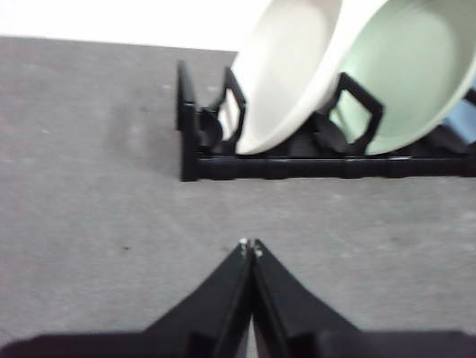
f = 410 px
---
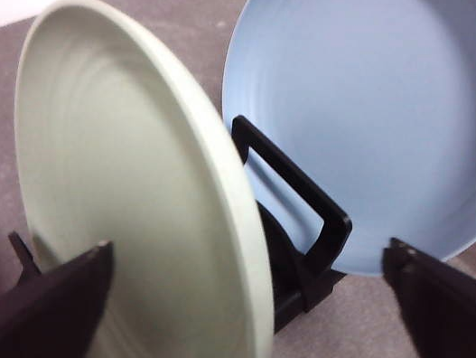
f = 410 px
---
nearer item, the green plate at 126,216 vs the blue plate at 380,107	green plate
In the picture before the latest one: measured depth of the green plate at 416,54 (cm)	43.0
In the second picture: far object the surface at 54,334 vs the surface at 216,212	surface at 216,212
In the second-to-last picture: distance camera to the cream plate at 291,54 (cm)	41.5
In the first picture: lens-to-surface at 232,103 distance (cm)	47.8
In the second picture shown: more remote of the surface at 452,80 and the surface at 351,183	surface at 351,183
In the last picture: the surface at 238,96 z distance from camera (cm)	29.1
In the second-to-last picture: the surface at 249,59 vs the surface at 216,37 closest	surface at 249,59
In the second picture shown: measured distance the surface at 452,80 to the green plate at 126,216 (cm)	17.7
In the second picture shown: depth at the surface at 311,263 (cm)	26.0
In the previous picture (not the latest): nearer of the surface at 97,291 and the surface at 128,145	surface at 97,291
